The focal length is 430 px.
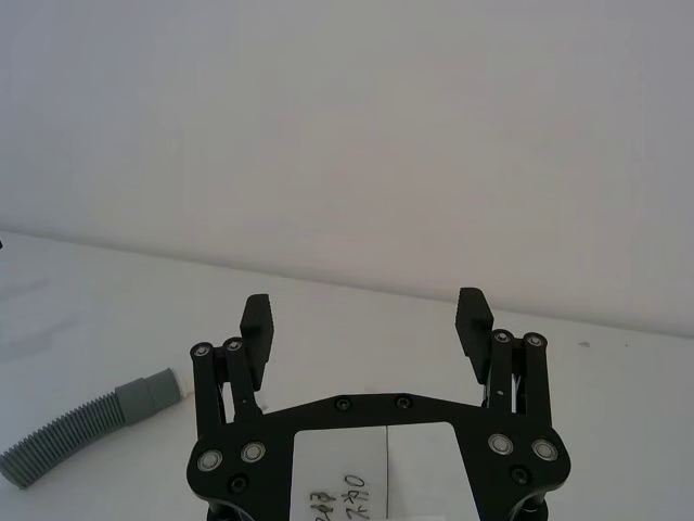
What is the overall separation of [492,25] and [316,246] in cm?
27.5

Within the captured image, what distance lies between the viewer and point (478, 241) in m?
0.447

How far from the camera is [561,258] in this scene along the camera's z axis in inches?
17.35

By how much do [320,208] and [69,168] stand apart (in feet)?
1.021

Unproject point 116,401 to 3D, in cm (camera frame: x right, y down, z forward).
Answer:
(-17.2, 10.4, 31.3)

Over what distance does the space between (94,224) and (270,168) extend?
26.5 cm

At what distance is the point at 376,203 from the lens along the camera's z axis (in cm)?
44.5

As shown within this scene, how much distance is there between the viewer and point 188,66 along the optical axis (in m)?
0.414

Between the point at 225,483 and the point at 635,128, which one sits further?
the point at 635,128

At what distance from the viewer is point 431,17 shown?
0.356m

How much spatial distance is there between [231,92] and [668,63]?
1.251ft

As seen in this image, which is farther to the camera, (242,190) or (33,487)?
(242,190)

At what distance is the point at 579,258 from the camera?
17.20 inches

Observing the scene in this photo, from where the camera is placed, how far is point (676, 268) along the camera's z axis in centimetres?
42.4

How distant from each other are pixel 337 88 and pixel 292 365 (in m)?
0.255

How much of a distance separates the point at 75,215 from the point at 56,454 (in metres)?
0.354

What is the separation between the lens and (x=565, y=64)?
1.162 ft

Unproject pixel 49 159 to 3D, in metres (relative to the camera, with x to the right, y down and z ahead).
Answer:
(-0.358, -0.121, 0.503)

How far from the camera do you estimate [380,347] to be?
1.332 feet

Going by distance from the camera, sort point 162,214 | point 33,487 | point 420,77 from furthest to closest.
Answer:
point 162,214
point 420,77
point 33,487

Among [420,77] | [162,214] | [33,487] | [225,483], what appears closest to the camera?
[225,483]

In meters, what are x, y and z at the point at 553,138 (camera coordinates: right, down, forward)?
(0.184, -0.110, 0.382)

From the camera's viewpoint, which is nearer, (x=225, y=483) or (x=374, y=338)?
(x=225, y=483)
